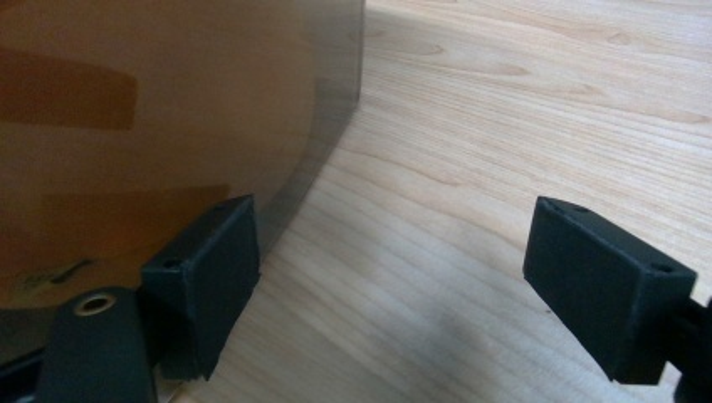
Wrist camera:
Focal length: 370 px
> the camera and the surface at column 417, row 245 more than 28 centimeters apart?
no
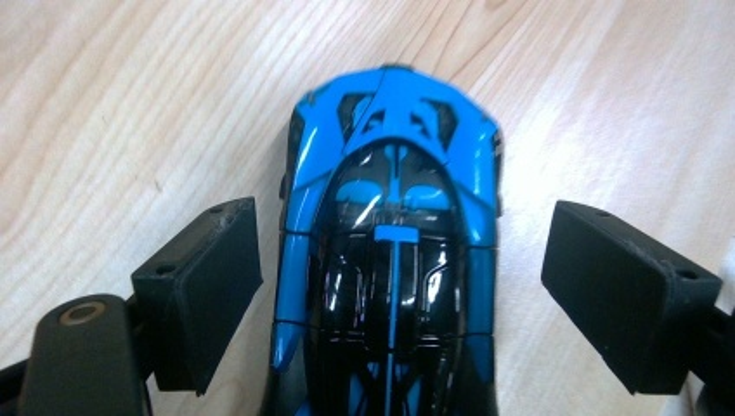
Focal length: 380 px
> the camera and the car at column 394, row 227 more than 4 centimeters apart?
yes
